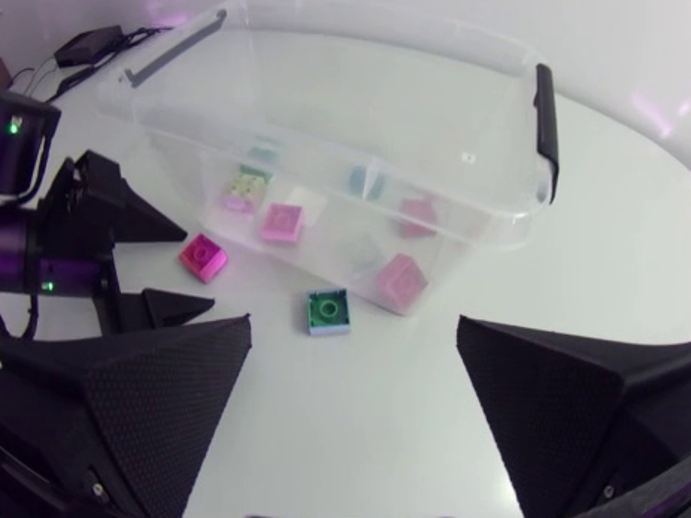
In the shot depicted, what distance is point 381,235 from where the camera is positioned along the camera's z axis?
189 millimetres

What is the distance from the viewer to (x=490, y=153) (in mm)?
267

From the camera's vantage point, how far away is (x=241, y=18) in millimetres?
249

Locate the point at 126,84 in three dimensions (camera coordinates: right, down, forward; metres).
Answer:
(-0.162, -0.123, 0.185)

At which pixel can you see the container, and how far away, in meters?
(344, 76), 0.275 meters

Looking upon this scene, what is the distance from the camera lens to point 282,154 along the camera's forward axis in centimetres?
13.2

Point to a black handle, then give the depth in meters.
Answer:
[546, 129], 0.133 meters

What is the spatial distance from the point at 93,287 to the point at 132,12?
0.840 metres

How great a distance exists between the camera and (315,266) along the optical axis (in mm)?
276

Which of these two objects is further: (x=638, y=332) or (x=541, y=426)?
(x=638, y=332)

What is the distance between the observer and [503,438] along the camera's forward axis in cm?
7.7

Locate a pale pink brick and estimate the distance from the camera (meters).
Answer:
[400,279], 0.226 meters

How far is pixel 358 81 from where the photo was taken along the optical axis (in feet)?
0.897

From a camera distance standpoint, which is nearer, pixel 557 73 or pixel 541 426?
pixel 541 426

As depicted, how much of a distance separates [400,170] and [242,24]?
10.32 inches

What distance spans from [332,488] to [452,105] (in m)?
0.318

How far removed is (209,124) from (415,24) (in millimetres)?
184

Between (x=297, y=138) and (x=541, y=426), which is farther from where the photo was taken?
(x=297, y=138)

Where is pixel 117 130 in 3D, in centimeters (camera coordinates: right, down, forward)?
(-35.8, -19.2, 41.3)

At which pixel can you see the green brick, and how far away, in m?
[329, 311], 0.265 m

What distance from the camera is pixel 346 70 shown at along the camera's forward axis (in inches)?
10.57
